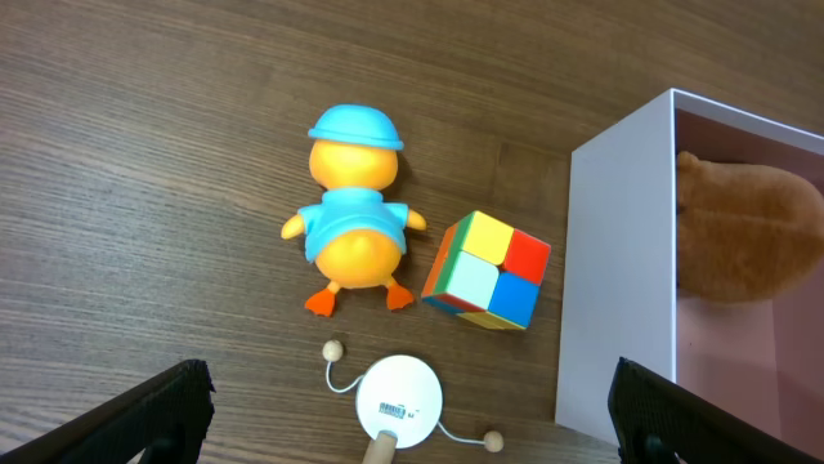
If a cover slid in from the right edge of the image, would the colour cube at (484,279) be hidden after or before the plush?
after
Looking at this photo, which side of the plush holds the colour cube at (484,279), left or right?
left
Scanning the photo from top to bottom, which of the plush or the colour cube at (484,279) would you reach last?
the colour cube
